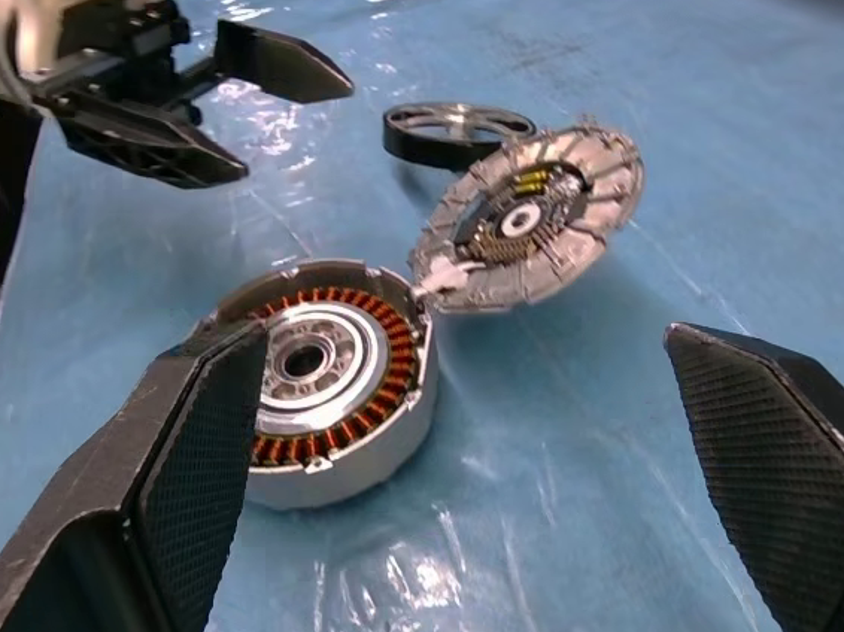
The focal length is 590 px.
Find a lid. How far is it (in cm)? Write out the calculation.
Position in the image: (525, 221)
Endpoints: (438, 308), (614, 132)
Size in the image = sqrt((614 - 438)**2 + (308 - 132)**2) = 249 px
Real size ~ 9.2 cm
Distance from the camera = focal length * real size / size in the image = 590 * 9.2 / 249 = 21.8 cm
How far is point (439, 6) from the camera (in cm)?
52.8
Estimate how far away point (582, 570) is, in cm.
17.1
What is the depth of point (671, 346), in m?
0.10
